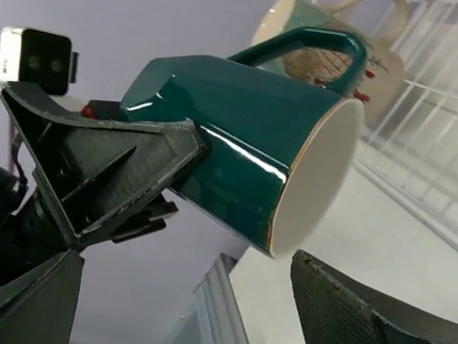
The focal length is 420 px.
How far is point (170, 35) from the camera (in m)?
0.55
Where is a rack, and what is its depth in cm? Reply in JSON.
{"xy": [442, 150], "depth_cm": 39.7}
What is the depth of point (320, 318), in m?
0.12
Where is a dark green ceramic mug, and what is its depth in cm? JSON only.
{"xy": [281, 134], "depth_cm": 16.5}
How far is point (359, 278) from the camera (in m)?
0.43
